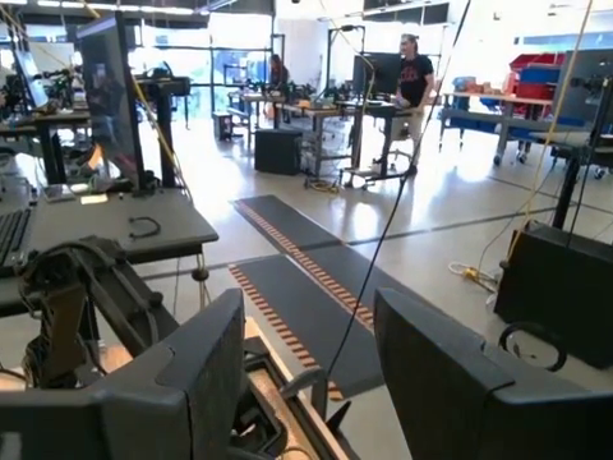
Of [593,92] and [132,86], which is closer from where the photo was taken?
[132,86]

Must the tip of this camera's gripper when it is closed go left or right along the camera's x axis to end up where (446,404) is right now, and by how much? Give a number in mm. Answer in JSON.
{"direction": "right", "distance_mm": 22}

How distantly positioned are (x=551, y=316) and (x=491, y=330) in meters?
0.32

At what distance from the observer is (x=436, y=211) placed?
172.98 inches

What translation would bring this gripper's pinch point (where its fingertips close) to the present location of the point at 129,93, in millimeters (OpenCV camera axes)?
(-403, -327, 798)

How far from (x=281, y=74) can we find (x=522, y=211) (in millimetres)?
3428

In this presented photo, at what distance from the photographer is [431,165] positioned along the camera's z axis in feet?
20.08

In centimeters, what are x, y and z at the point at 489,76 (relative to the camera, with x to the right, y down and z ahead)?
(229.0, -193.4, 537.0)

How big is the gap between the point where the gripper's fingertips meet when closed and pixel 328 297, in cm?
261.7

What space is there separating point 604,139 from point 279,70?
4054 millimetres

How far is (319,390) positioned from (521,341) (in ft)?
6.38

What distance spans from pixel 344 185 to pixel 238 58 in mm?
2360

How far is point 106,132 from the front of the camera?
44.46 inches

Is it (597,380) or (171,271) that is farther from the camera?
(171,271)

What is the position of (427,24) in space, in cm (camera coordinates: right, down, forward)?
(156.7, -268.2, 553.4)

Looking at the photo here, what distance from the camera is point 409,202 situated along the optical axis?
4634mm

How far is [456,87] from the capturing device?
5254 mm

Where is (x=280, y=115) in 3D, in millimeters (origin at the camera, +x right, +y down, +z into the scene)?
(-367, -1561, 5656)

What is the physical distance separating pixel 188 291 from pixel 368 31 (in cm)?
465.8

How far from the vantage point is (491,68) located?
211.06 inches

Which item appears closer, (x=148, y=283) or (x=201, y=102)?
(x=148, y=283)

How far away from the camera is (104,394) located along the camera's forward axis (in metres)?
0.03

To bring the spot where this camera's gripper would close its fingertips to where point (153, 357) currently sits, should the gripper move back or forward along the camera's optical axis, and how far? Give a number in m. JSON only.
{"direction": "back", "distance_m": 0.044}

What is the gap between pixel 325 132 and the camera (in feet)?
18.04

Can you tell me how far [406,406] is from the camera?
9.0 cm

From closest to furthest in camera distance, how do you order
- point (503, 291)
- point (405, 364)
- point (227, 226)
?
point (405, 364), point (503, 291), point (227, 226)

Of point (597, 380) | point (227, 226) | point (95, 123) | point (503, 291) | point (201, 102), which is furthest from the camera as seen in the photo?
point (201, 102)
